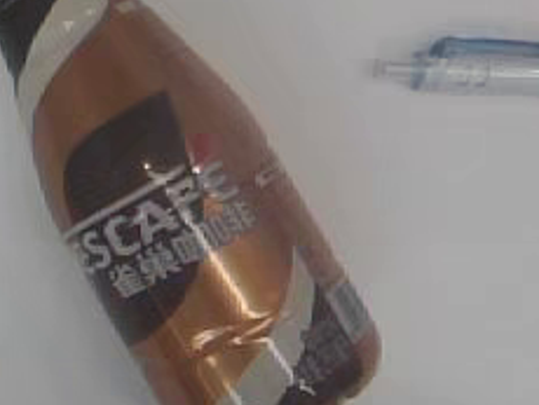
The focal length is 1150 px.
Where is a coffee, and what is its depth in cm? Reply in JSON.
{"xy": [148, 249], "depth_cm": 26.8}
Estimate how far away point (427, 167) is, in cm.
32.8
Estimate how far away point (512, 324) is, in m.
0.330
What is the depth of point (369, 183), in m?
0.327
